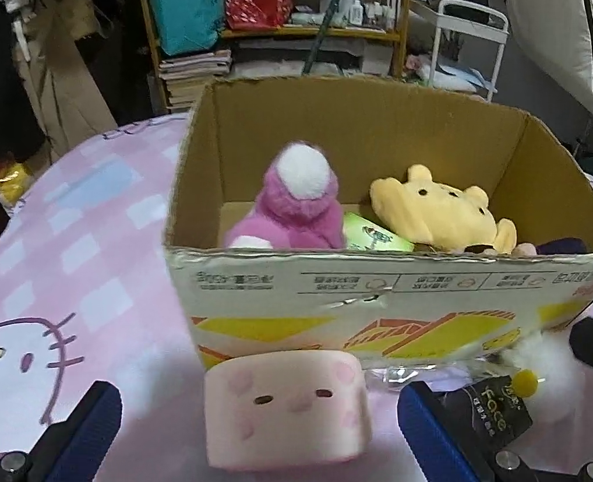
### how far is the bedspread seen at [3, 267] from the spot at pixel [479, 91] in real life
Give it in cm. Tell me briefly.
I get 104.6 centimeters.

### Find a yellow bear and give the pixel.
[440, 208]

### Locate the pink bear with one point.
[295, 203]

